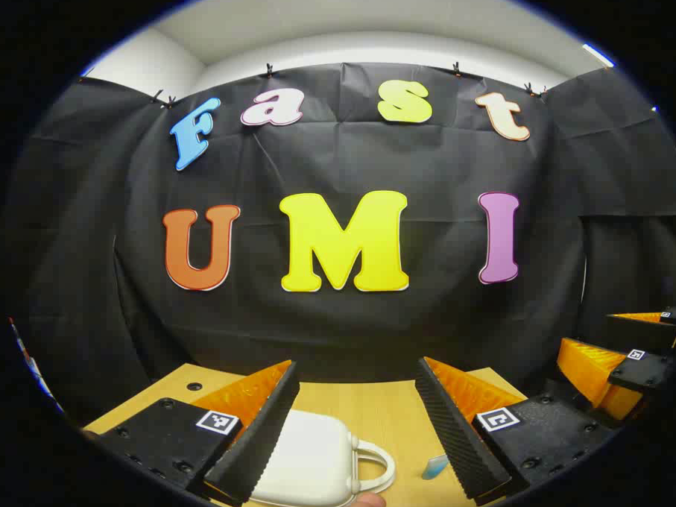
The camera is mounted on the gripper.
Estimate depth: the spot at <364, 212>. I need it in inches.

21 inches or so.

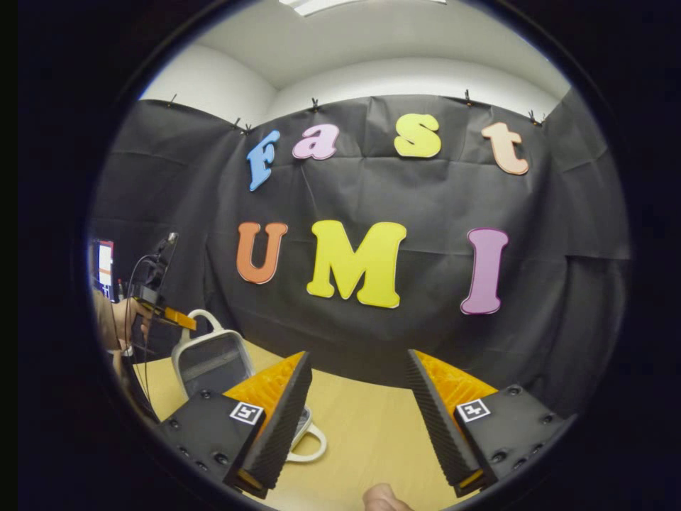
Estimate depth: the spot at <287, 348>. I need it in inches.

36 inches or so.

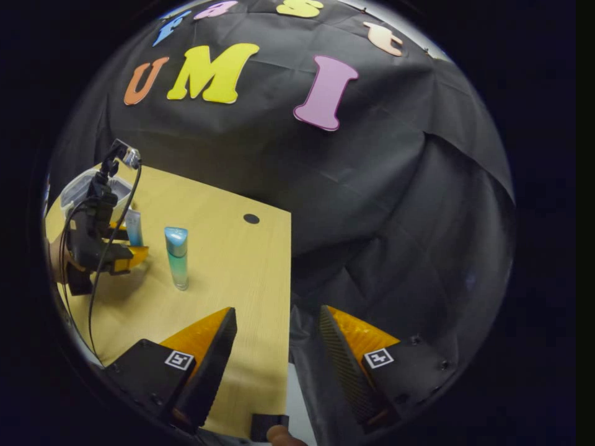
Estimate depth: the spot at <316, 171>. I need it in inches.

30 inches or so.

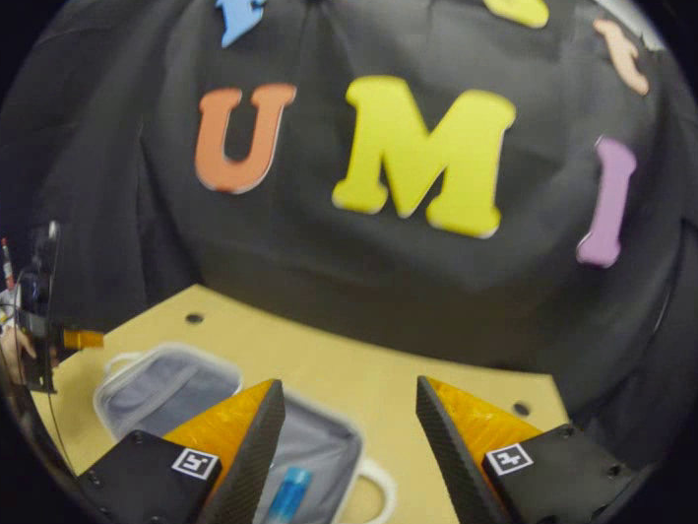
Estimate depth: the spot at <456, 433>. I need it in inches.

3 inches or so.

